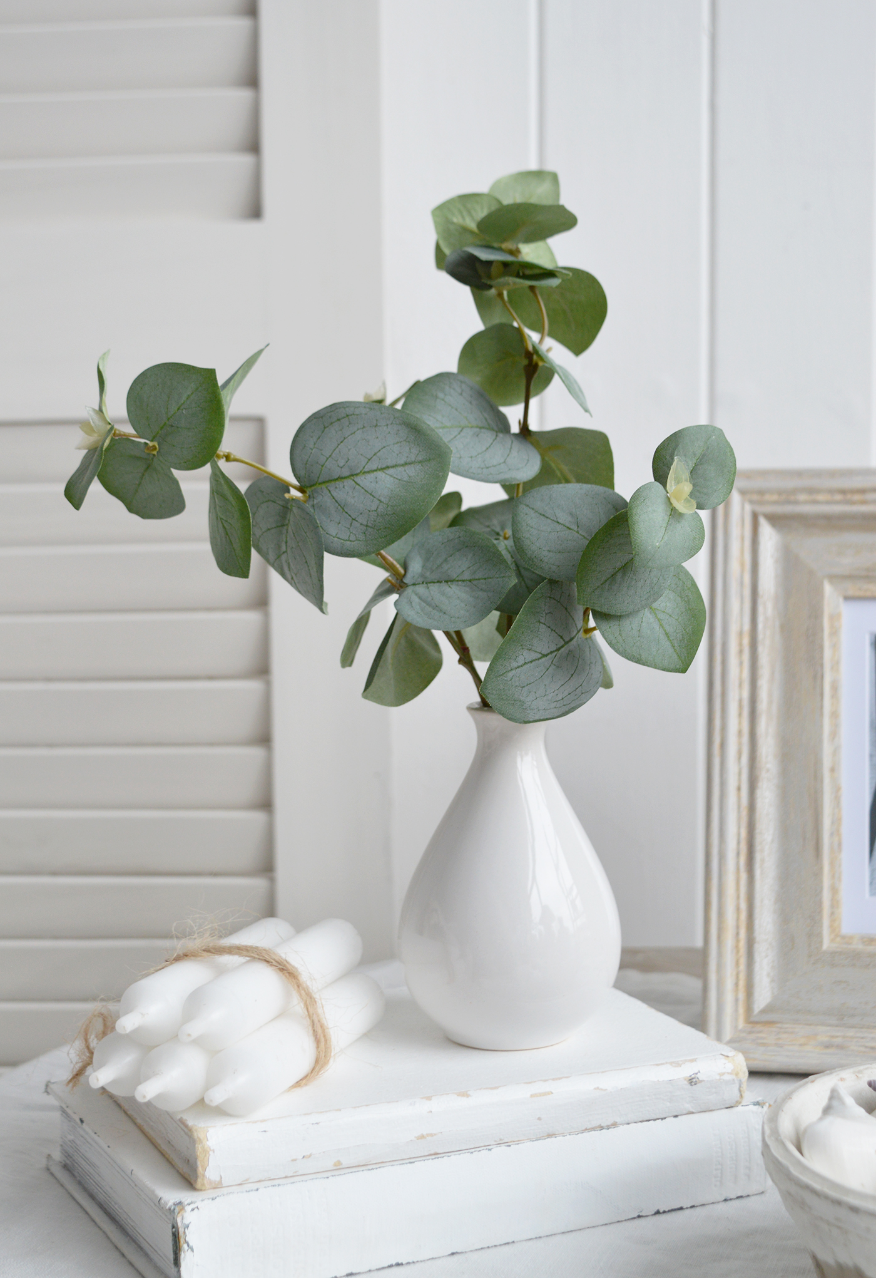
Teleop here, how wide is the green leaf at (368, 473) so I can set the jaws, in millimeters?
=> 61 millimeters
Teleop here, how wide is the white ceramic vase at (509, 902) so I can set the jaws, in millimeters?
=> 92 millimeters
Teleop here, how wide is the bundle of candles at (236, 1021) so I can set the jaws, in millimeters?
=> 62 millimeters
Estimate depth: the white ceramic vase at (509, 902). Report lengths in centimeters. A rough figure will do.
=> 65 centimeters
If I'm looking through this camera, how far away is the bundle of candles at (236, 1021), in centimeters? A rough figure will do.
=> 59 centimeters
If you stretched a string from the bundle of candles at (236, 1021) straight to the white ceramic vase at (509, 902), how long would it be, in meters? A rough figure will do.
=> 0.13 meters
